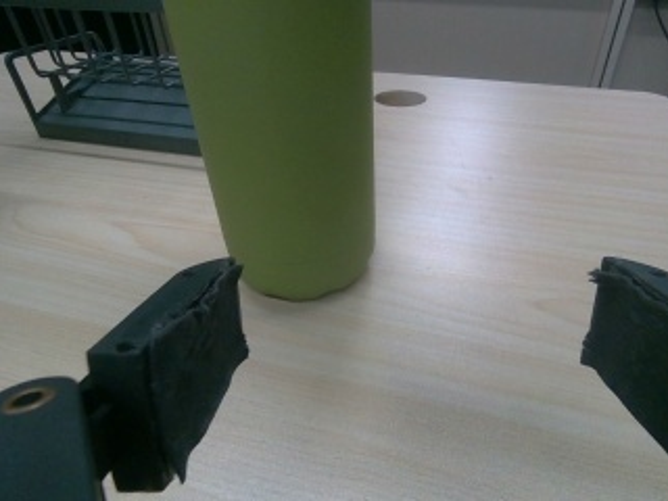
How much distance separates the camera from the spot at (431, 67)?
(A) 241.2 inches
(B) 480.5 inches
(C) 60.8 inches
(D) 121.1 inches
(C)
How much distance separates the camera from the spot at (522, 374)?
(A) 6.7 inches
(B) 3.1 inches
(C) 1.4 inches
(A)
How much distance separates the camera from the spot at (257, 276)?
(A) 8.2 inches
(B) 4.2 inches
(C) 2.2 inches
(A)
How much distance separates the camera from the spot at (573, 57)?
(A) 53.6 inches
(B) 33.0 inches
(A)
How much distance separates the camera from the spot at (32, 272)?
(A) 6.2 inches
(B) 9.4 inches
(B)
